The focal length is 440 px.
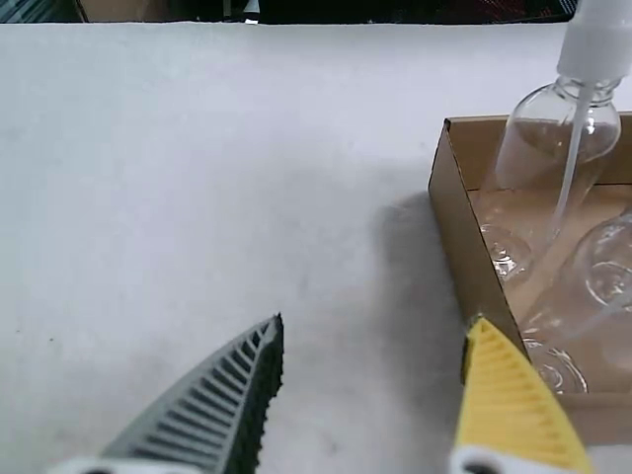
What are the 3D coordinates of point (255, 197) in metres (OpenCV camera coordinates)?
(-0.042, -0.028, 0.304)

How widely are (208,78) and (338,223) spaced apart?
8.00 inches

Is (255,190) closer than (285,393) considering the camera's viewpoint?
No

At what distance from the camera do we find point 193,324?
0.246 m

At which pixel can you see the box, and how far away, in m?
(464, 268), 0.238 m

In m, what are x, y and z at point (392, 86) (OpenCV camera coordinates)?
(0.065, -0.130, 0.382)

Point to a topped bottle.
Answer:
[553, 129]

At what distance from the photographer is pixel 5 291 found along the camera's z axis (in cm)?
26.1

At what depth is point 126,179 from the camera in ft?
1.043

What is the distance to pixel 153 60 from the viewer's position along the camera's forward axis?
1.368ft

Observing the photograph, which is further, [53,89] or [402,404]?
[53,89]

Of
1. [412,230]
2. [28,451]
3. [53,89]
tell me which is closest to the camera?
[28,451]

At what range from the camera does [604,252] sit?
0.154 meters

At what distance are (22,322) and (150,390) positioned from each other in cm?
8.9

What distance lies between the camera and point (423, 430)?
0.208 meters

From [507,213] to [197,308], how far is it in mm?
173

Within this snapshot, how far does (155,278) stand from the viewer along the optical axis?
0.265m

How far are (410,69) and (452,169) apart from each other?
18.7 cm

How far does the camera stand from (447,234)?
263 mm
